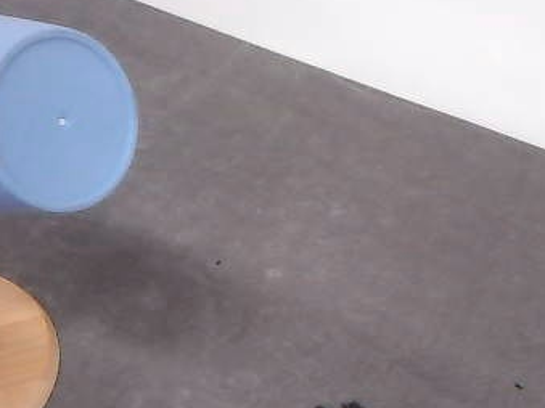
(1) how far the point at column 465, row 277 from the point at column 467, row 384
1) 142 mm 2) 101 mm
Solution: 2
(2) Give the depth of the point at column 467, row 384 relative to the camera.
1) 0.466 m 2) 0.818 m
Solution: 1
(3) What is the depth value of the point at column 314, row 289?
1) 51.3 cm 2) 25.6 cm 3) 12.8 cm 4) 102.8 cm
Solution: 1
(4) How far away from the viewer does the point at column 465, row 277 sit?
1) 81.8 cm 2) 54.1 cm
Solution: 2
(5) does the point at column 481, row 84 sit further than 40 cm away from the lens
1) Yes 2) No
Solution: 1
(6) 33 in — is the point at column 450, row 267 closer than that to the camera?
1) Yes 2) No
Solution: 1
